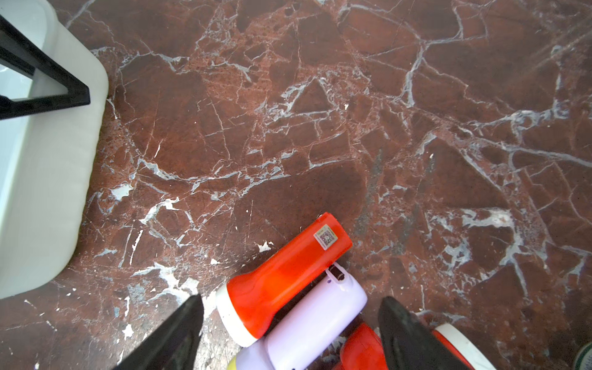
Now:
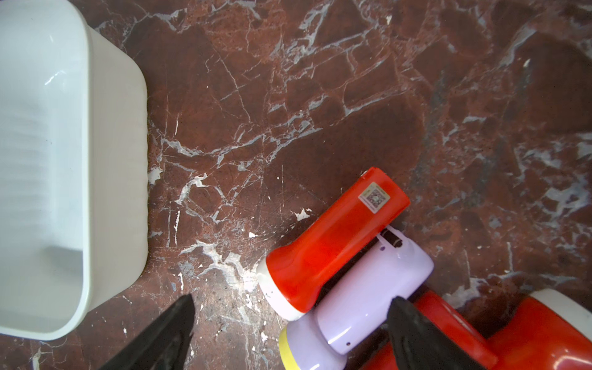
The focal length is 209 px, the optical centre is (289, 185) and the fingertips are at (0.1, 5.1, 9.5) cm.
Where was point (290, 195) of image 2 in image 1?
[256, 227]
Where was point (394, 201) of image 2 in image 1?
[340, 242]
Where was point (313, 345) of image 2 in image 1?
out of view
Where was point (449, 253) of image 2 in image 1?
[380, 291]
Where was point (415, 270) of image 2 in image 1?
[353, 302]
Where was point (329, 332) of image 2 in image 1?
[276, 359]
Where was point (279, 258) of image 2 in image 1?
[240, 283]
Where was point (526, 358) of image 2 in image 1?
out of view
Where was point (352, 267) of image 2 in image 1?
[302, 299]
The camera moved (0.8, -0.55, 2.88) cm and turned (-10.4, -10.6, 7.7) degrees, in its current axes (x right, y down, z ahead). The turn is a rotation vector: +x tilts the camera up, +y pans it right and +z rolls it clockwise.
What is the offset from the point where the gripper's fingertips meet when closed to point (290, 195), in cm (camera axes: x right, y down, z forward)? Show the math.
Same point in image 1: (256, 227)
Lens distortion: small
Without the rotation = (256, 227) rotated by (10.4, 10.6, -7.7) degrees = (298, 190)
Shift in x = 298 − 290 = 8 px, too small to triangulate
Estimated depth ≈ 18.6 cm
Right of the camera = (x − centre x) × depth / focal length = (290 − 289) × 18.6 / 209 = 0.1 cm
Down from the camera = (y − centre y) × depth / focal length = (195 − 185) × 18.6 / 209 = 0.9 cm
From the fingertips = (right, down, depth) − fingertips = (0.1, 0.9, 18.6) − (0.1, 5.1, 9.5) = (0.0, -4.2, 9.1) cm
Between the fingers? no
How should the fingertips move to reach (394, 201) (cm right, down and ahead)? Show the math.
Same point in image 1: (340, 242)
Lens distortion: small
Without the rotation = (340, 242) rotated by (10.4, 10.6, -7.7) degrees = (386, 195)
Shift in x = 386 − 394 = -8 px, too small to triangulate
Estimated depth ≈ 14.4 cm
Right of the camera = (x − centre x) × depth / focal length = (394 − 289) × 14.4 / 209 = 7.2 cm
Down from the camera = (y − centre y) × depth / focal length = (201 − 185) × 14.4 / 209 = 1.1 cm
From the fingertips = (right, down, depth) − fingertips = (7.2, 1.1, 14.4) − (0.1, 5.1, 9.5) = (7.1, -4.0, 4.9) cm
Between the fingers? no
